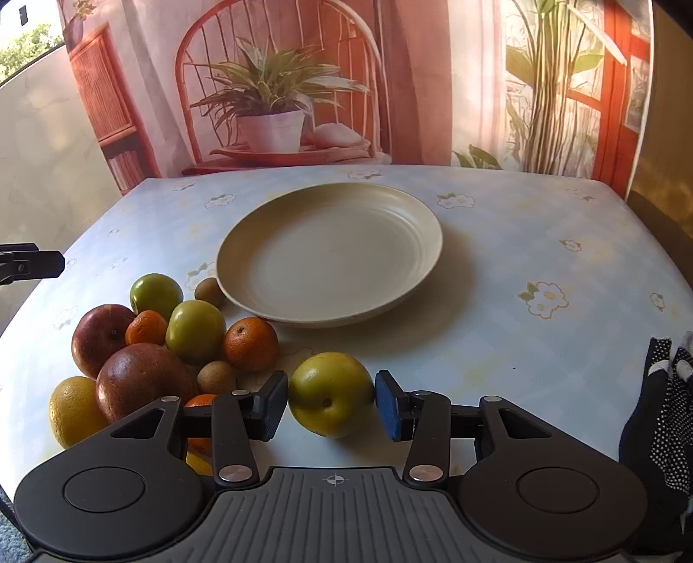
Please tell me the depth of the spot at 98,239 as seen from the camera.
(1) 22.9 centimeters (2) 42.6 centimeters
2

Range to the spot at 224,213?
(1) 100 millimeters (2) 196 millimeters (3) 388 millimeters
3

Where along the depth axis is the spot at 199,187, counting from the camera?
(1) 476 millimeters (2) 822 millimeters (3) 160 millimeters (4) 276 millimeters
1

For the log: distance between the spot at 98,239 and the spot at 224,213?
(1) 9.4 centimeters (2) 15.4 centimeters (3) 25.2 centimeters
3

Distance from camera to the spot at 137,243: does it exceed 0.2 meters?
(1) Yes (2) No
1

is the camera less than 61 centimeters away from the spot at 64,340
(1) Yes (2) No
1

